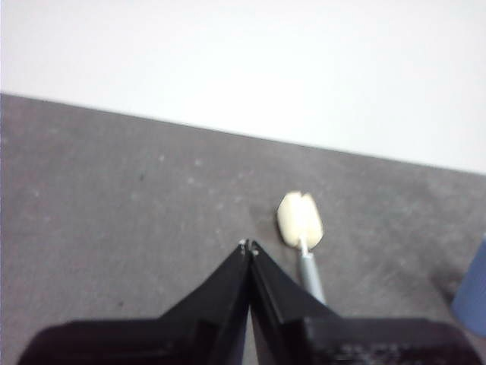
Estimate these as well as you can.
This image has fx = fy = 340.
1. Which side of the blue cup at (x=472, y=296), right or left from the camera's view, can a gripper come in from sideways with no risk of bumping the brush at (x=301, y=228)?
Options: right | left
right
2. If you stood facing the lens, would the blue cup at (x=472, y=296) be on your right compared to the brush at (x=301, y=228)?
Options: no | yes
no
